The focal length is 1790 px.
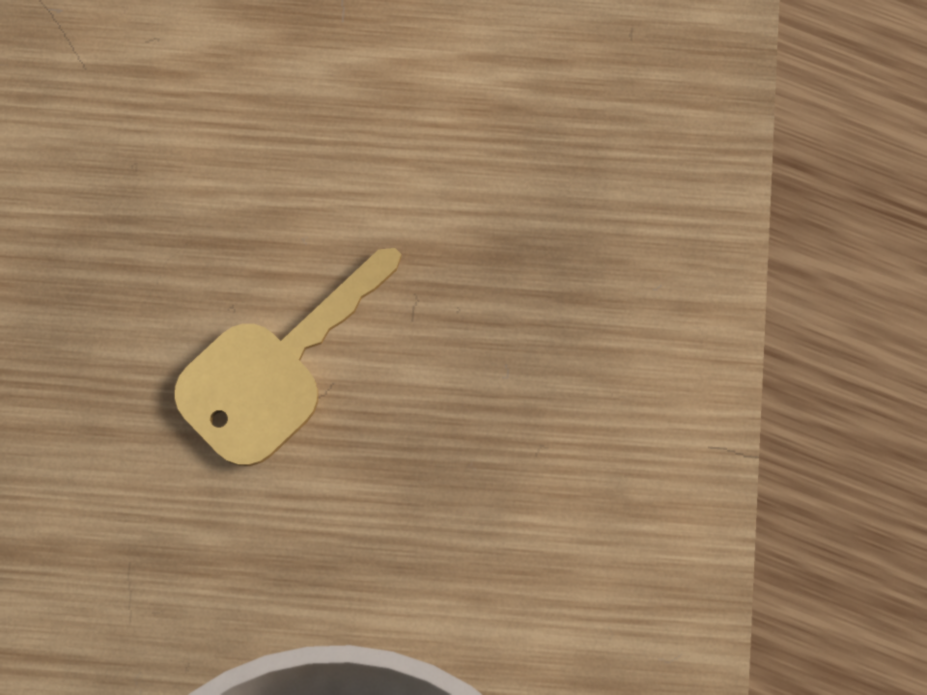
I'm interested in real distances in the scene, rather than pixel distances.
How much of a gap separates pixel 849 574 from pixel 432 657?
0.312 feet

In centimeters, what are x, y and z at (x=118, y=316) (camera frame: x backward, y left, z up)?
(-40.9, 7.9, 0.7)

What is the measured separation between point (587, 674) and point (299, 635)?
64 mm

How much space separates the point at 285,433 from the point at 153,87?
89 millimetres

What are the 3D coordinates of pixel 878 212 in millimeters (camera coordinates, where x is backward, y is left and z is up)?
(-416, -96, 31)

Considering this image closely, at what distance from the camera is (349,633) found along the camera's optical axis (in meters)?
0.397

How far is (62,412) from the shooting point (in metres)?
0.405

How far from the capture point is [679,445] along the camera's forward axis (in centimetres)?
40.5

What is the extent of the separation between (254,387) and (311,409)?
0.045ft

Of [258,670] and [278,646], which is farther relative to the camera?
[278,646]

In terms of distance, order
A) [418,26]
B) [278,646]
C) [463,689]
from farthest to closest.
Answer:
1. [418,26]
2. [278,646]
3. [463,689]

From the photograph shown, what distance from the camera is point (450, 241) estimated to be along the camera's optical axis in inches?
16.26

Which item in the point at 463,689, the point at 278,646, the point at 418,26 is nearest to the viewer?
the point at 463,689

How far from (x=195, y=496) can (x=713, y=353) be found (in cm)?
12.2

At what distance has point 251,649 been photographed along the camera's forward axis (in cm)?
39.6

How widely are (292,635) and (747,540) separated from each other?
4.10 inches

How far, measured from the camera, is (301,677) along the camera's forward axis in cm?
33.1

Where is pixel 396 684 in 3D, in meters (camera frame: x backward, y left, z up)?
(-0.335, 0.013, -0.063)

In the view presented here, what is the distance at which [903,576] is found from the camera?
0.401 m

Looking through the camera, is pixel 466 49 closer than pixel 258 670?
No

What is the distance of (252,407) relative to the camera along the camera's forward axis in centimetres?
40.2

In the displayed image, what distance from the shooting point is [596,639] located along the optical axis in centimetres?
39.7
